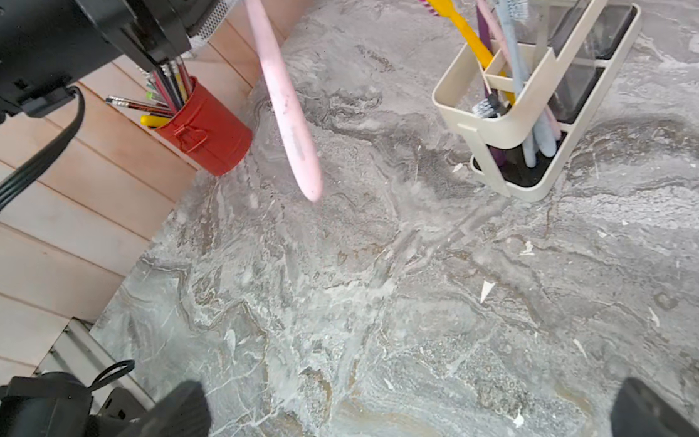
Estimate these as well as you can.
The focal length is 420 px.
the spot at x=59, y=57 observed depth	19.4 cm
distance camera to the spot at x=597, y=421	27.9 cm
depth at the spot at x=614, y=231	32.0 cm
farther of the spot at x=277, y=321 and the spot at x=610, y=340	The spot at x=277, y=321
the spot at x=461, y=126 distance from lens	33.5 cm
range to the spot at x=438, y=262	40.8 cm
